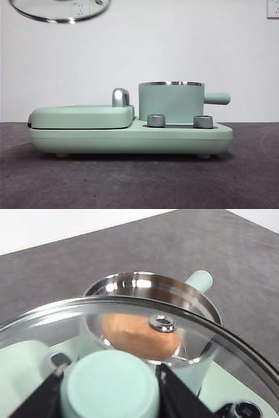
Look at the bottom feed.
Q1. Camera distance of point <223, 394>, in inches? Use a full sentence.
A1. Point <223, 394> appears at a camera distance of 17.3 inches.

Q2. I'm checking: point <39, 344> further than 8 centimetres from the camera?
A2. Yes

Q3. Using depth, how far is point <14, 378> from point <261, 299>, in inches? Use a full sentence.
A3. The distance separating point <14, 378> and point <261, 299> is roughly 24.4 inches.

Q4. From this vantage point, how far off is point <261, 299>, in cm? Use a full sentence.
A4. The range from the camera to point <261, 299> is 71.4 centimetres.

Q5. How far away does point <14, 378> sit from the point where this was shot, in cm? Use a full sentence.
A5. Looking through the camera, point <14, 378> is about 17.1 centimetres away.

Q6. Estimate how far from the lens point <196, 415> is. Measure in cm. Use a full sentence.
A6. Looking through the camera, point <196, 415> is about 8.9 centimetres away.

